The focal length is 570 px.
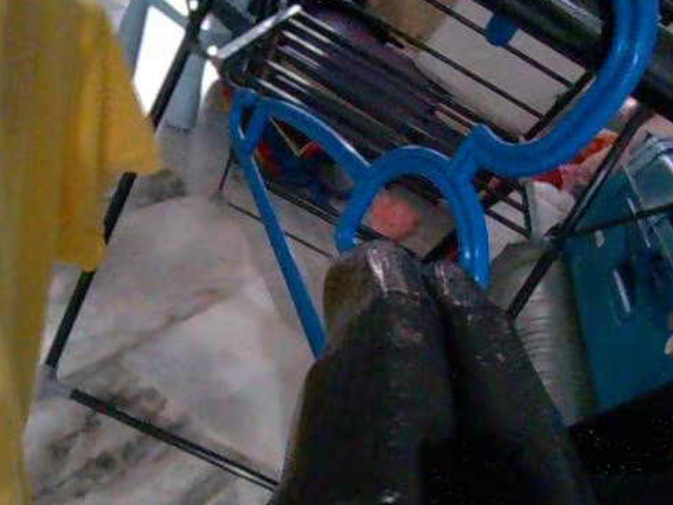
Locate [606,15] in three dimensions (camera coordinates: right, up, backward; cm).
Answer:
(5.8, 5.1, -12.0)

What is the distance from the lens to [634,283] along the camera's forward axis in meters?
0.700

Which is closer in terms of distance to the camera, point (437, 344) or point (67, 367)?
point (437, 344)

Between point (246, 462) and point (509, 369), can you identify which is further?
point (246, 462)

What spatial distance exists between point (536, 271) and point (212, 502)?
0.570 meters

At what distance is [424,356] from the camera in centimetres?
6.4

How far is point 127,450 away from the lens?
32.03 inches

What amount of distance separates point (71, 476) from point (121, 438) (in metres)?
0.080

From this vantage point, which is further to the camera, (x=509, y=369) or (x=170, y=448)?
(x=170, y=448)

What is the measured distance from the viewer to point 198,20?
65.4 centimetres

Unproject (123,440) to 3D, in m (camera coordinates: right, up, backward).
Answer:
(-0.311, -0.274, -0.822)

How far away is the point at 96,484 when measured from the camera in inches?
30.23

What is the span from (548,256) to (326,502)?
781mm

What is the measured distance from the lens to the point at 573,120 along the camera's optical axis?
11.5 cm

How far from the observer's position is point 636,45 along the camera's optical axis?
11.3 cm

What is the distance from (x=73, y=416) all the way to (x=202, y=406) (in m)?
0.185

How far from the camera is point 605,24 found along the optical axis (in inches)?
4.72

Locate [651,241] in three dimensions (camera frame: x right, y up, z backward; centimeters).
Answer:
(40.5, 1.4, -70.4)

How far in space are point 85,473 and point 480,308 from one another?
84.3 centimetres

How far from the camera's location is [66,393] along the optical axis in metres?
0.856

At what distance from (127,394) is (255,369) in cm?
20.5
